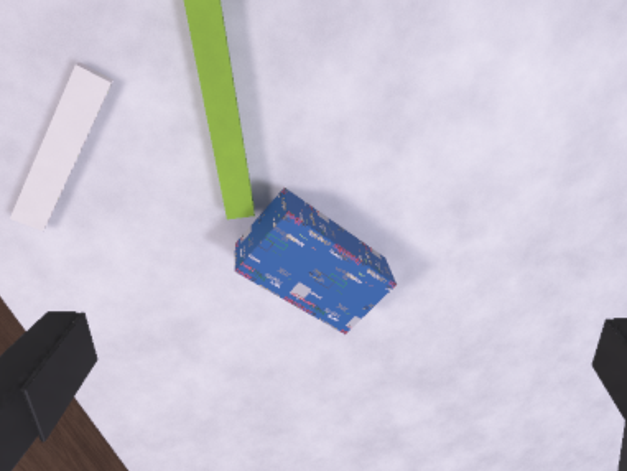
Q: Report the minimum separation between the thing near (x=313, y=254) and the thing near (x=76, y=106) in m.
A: 0.13 m
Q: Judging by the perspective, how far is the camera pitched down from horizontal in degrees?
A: 58°
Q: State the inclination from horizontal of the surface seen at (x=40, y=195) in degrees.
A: 0°
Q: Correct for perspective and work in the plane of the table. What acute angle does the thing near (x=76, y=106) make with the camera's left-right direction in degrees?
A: 58°
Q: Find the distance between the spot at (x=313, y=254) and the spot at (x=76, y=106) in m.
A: 0.20 m
